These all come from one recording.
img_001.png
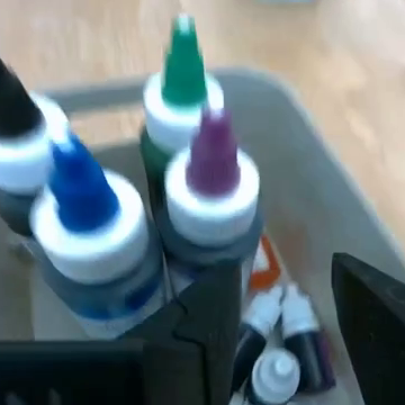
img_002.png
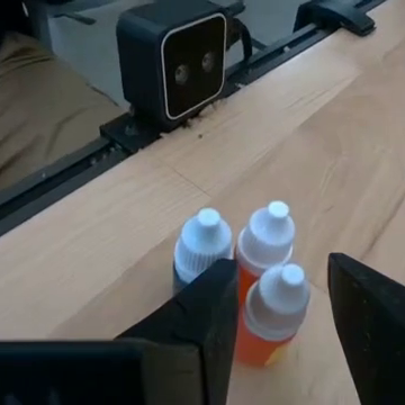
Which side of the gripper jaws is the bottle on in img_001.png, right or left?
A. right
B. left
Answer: B
